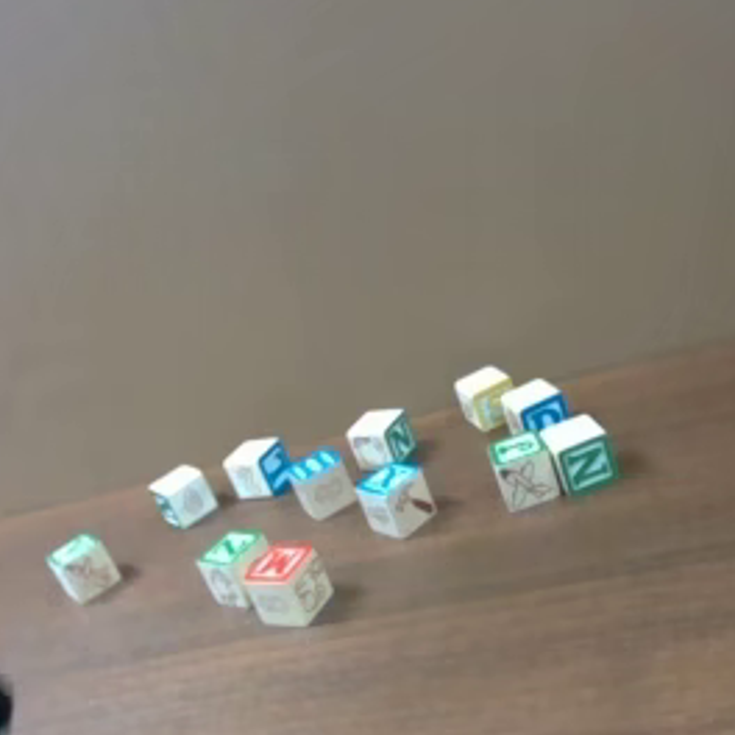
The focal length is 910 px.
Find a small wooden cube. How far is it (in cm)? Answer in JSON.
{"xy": [288, 580], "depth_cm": 45.2}
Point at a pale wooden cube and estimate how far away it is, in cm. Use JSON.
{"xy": [238, 549], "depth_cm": 49.6}
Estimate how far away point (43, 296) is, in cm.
65.3
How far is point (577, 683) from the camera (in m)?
0.362
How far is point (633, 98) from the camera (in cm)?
54.2
